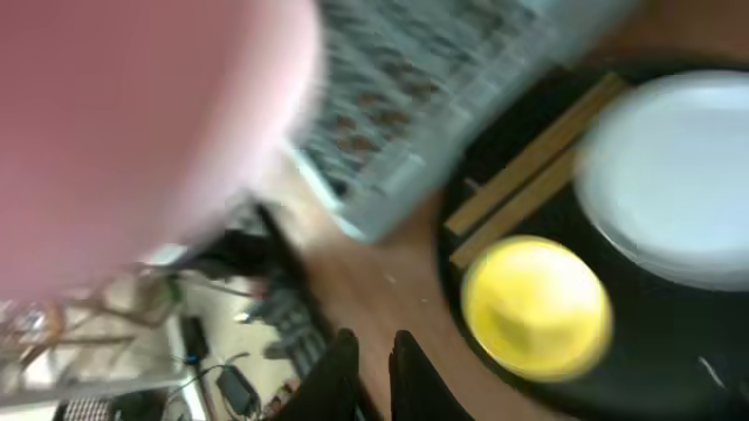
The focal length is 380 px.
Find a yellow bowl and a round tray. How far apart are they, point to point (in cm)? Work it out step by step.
Yellow bowl: pixel (536, 308), depth ≈ 38.1 cm
Round tray: pixel (670, 374), depth ≈ 32.2 cm
Difference in the image plane ≈ 9.9 cm
Depth difference = 38.1 - 32.2 = 5.9 cm
Distance = √(difference in the image plane² + depth difference²) = √(9.9² + 5.9²) = 11.5 cm
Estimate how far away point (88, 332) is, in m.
2.029
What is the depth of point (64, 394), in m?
1.304
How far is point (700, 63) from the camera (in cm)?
36.8
